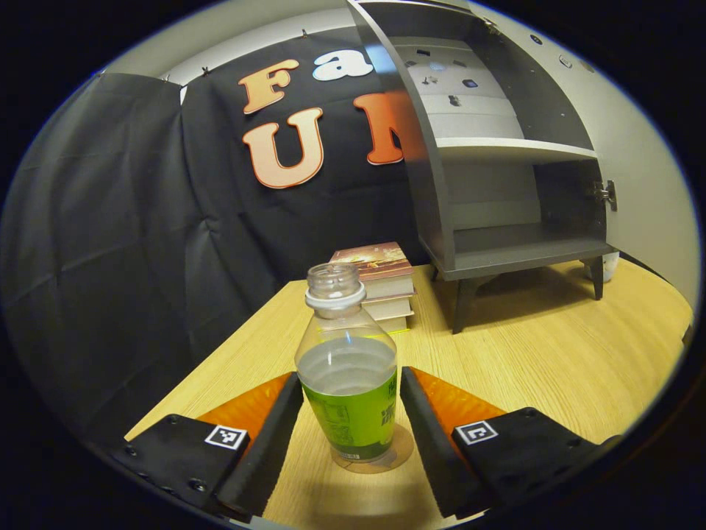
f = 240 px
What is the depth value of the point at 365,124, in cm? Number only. 61.7
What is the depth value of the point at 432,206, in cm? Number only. 34.6
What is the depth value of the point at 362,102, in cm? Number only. 58.2
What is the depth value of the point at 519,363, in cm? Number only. 24.6
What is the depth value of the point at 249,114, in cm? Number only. 66.2
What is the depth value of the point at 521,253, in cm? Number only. 32.3
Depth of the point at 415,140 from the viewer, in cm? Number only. 32.5
